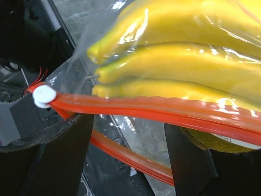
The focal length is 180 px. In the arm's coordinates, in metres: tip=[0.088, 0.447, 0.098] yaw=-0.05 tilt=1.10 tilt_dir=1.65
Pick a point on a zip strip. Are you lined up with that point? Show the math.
Zip strip: at (167, 110)
Going straight down, the gripper lands at: (127, 111)
Error right in the picture ≈ 0.035 m
Error up in the picture ≈ -0.004 m
Picture right, in the arm's axes = (cos(yaw), sin(yaw)) = (cos(-0.05), sin(-0.05)) = (0.999, -0.050)
Picture up, in the arm's axes = (-sin(yaw), cos(yaw)) = (0.050, 0.999)
Move = error right × picture right + error up × picture up = 0.035 × (0.999, -0.050) + (-0.004) × (0.050, 0.999) = (0.035, -0.006) m
New position = tip + move = (0.088, 0.447) + (0.035, -0.006) = (0.123, 0.441) m
Distance to move = √(0.035² + (-0.006)²) = 0.036 m
Lined up (within 0.02 m)? 0.036 ≥ 0.02, so no
